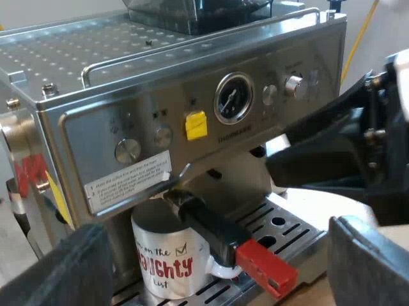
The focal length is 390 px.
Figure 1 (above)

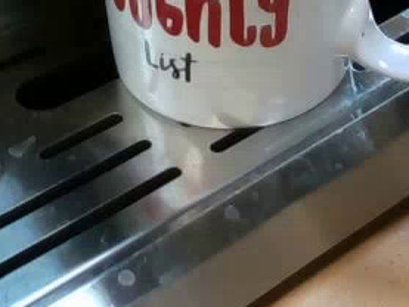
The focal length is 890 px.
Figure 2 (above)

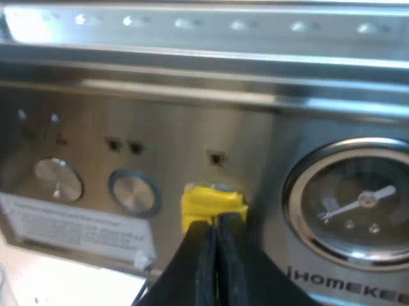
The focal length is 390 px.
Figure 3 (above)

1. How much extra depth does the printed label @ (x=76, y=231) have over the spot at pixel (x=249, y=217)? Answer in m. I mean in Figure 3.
0.032 m.
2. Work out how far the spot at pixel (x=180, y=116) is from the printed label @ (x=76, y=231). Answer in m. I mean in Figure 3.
0.078 m.
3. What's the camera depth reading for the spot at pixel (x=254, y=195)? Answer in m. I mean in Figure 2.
0.265 m.
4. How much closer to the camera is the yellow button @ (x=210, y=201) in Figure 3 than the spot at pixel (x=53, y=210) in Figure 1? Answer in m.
0.264 m.
